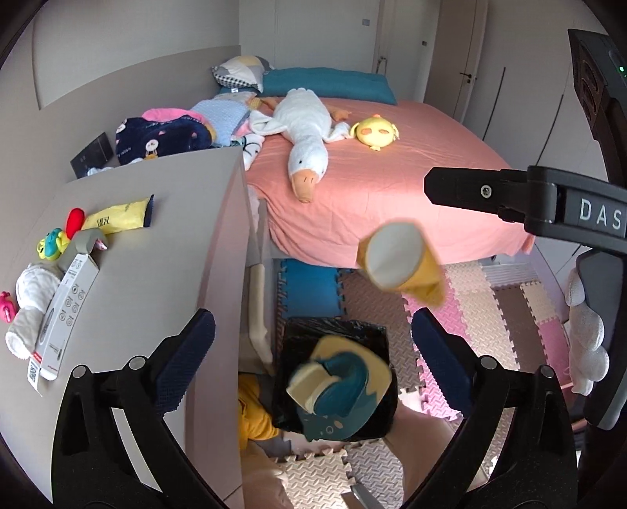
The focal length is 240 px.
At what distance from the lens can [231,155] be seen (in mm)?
353

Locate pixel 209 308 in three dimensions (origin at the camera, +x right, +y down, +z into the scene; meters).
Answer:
(-0.101, 0.057, 0.213)

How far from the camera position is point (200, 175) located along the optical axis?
12.25 inches

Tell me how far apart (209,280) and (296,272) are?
89.1 cm

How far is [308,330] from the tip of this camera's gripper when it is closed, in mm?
643

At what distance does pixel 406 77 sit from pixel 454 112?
1742 mm

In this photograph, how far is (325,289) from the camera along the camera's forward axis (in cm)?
105.7

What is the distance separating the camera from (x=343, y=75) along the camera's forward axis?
1.53 m

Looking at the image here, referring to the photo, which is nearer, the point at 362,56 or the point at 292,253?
the point at 292,253

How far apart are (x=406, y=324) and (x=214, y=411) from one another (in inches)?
36.01

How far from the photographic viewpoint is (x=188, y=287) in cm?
19.4

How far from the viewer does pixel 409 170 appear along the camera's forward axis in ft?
2.96

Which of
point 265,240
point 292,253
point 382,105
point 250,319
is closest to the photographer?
point 250,319

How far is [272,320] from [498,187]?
807 mm

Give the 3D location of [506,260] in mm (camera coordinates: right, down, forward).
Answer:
(1253, 71, 1216)

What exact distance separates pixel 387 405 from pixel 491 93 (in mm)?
2720

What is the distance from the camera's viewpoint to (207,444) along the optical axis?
14.0 centimetres

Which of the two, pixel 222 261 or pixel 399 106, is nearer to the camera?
pixel 222 261

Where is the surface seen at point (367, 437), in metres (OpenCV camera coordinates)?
(0.138, 0.492, 0.479)

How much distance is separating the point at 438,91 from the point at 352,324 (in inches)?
123.51

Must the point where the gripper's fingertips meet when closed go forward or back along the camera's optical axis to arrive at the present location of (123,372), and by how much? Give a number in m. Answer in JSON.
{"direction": "back", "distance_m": 0.076}

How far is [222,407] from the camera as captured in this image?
0.677 feet

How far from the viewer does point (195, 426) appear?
0.13m

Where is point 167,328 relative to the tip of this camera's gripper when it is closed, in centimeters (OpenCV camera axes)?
(-12.2, 3.1, 3.6)

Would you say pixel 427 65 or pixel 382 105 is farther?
pixel 427 65

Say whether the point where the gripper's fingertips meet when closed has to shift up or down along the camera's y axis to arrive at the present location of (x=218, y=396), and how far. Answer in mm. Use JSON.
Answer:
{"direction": "down", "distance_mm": 116}

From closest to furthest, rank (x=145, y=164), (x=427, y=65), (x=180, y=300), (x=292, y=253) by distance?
(x=180, y=300) < (x=145, y=164) < (x=292, y=253) < (x=427, y=65)
